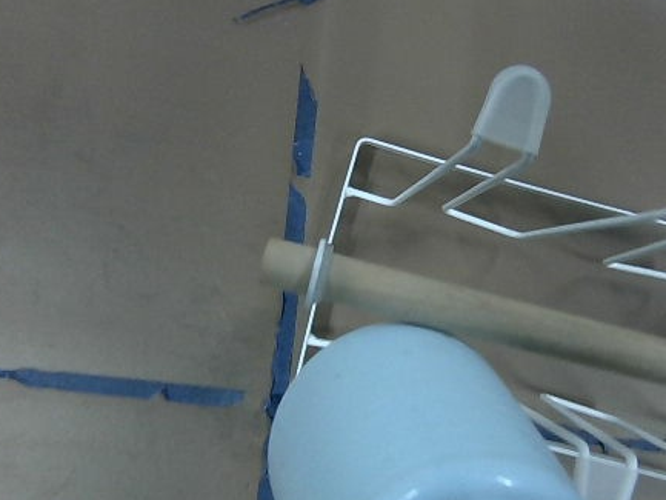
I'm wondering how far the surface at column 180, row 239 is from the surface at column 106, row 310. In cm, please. 5.2 cm
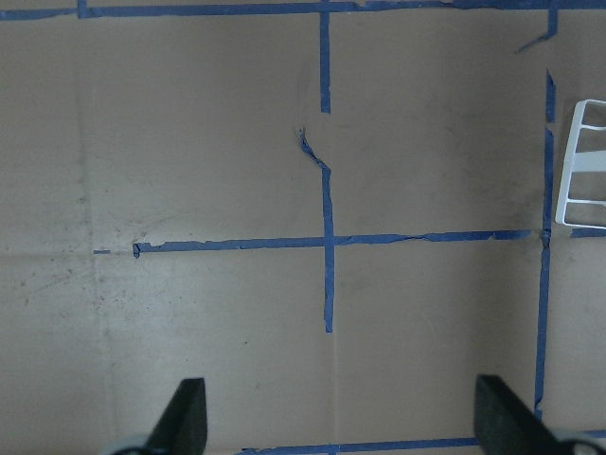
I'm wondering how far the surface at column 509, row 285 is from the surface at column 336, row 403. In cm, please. 23.3 cm
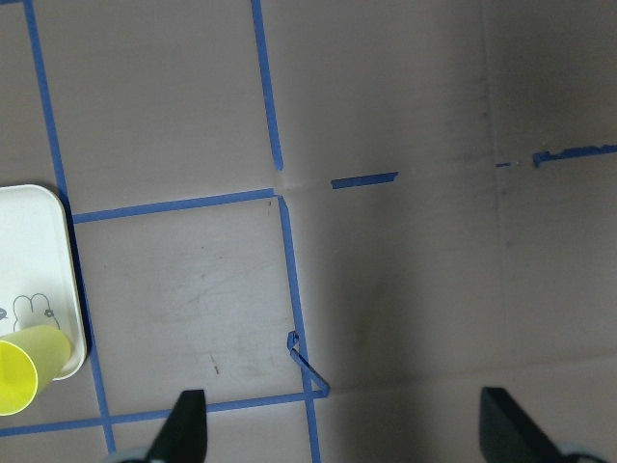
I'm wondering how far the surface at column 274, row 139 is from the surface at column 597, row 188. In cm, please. 36.3 cm
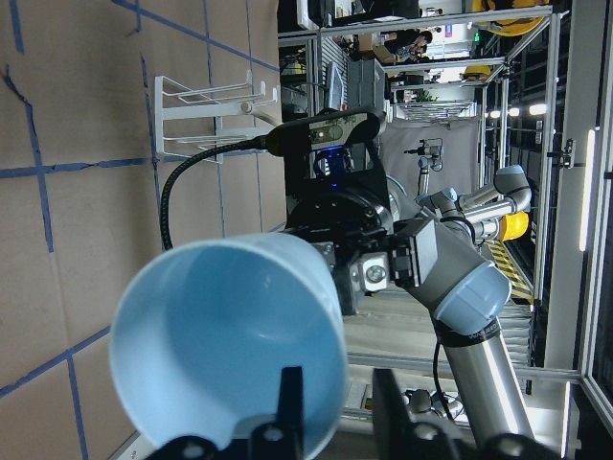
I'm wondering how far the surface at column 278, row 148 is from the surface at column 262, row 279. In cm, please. 14.6 cm
